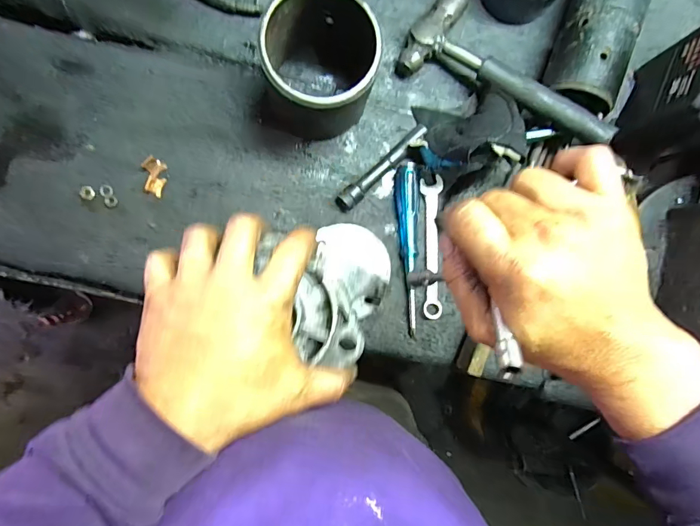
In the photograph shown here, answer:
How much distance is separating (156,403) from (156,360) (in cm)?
2.4

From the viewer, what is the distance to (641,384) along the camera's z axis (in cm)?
22.3

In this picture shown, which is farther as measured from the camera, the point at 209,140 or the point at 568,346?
the point at 209,140

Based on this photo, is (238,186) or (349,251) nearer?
(349,251)

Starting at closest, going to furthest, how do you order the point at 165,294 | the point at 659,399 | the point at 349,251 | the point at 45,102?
the point at 659,399 < the point at 165,294 < the point at 349,251 < the point at 45,102

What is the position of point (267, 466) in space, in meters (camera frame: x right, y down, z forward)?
(-0.047, 0.115, 0.245)

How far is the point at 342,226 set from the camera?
1.163 ft

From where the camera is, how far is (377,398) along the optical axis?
57.6 cm

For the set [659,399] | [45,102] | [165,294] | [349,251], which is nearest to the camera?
[659,399]

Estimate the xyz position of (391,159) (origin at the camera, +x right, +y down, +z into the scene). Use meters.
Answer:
(0.048, -0.119, 0.498)

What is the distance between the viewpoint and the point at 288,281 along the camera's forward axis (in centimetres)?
26.5

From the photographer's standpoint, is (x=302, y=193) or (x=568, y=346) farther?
(x=302, y=193)

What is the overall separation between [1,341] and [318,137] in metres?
1.278

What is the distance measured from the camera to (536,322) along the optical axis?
0.217 meters

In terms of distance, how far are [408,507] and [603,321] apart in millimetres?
148

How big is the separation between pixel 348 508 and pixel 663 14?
2.262 feet

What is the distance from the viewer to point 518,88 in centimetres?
46.7

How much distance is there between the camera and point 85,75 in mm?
477

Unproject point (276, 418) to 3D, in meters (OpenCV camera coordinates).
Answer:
(-0.045, 0.096, 0.267)

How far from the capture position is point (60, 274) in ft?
1.593

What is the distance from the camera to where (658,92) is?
478 millimetres

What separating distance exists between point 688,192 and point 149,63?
0.638 metres

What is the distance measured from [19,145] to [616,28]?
658 mm
